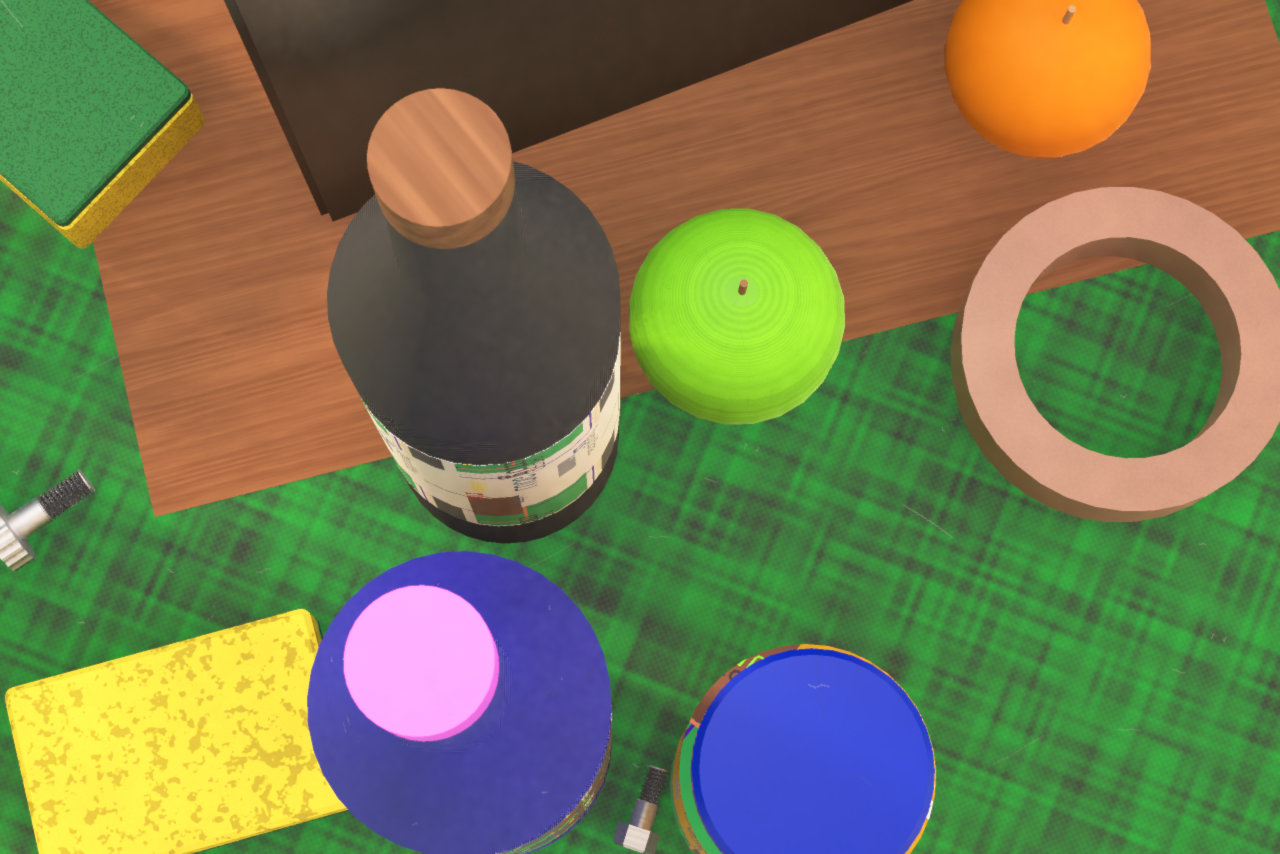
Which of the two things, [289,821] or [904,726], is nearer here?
[904,726]

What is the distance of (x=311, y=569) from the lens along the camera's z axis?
0.744 meters

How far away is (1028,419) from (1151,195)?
0.293 ft

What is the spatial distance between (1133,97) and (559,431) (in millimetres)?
259

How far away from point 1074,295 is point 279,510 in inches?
11.15

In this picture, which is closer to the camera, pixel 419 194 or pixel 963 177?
pixel 419 194

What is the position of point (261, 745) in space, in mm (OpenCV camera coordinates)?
(-121, 102, 708)

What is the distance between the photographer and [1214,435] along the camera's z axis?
73.2 cm

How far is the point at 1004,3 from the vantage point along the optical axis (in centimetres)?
72.4

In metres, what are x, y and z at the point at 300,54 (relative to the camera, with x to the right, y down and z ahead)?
(-0.095, -0.105, 0.620)

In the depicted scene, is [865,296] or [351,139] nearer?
[351,139]

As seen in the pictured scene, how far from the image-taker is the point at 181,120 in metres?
0.752

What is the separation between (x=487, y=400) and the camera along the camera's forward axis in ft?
1.804

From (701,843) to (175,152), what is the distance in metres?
0.316

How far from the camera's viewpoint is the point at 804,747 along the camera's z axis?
1.978ft

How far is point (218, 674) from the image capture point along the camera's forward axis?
713 millimetres

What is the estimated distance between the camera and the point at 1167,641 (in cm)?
74.3
